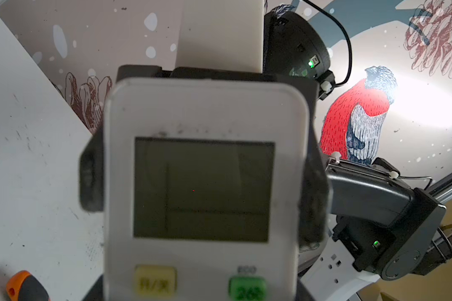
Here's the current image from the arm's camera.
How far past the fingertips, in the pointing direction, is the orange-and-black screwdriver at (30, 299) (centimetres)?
roughly 10.7 cm
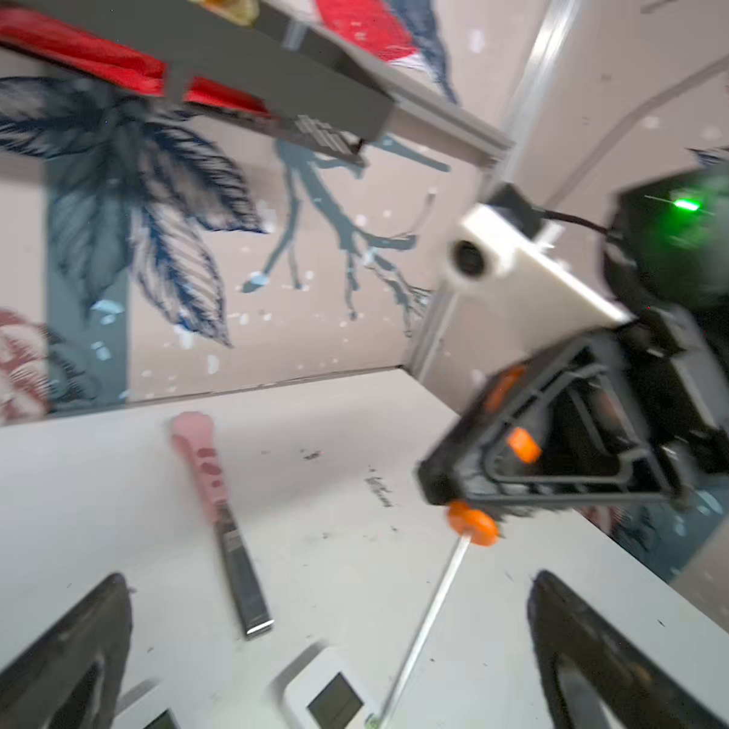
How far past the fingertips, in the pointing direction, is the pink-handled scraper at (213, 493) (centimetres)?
roughly 23.5 cm
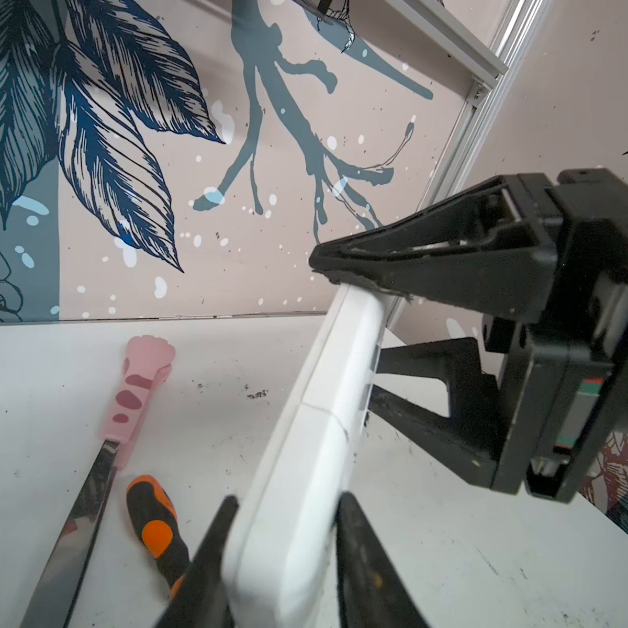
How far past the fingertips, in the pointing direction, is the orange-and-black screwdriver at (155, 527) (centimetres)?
roughly 7.9 cm
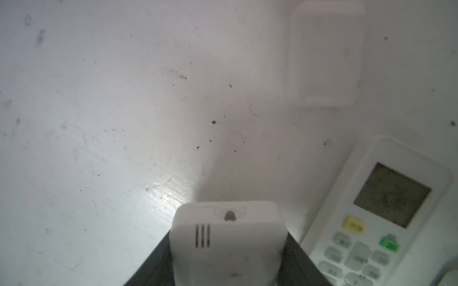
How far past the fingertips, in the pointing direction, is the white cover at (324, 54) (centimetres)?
roughly 3.6 cm
